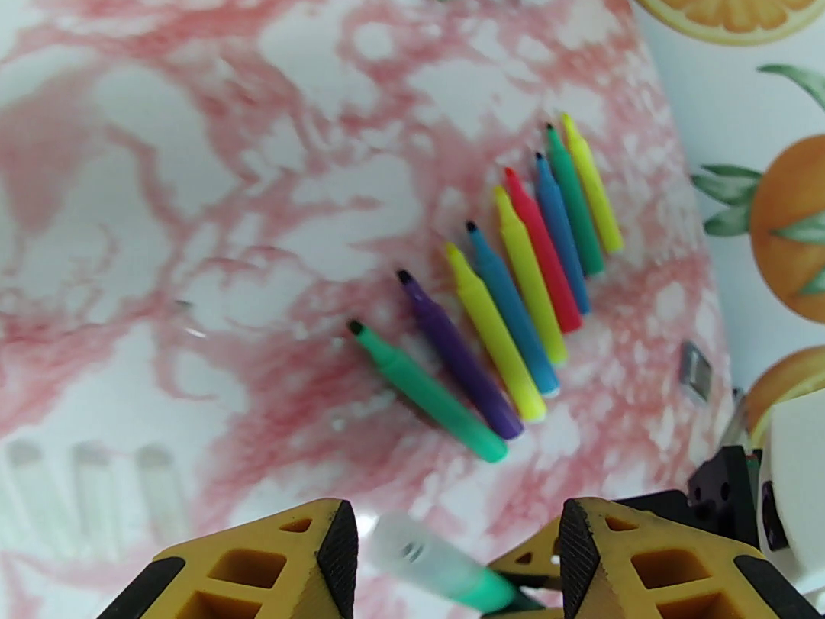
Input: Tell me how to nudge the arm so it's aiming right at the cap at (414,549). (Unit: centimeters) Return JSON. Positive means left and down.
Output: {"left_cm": 0.4, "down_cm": 2.3}
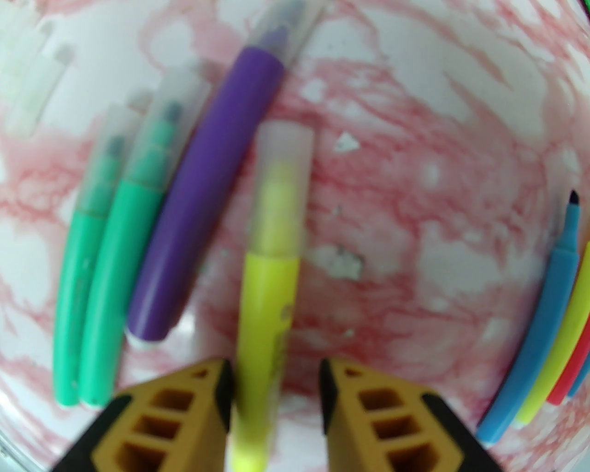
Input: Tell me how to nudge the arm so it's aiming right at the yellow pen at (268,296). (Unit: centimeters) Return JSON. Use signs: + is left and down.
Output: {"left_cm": 0.4, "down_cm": -3.1}
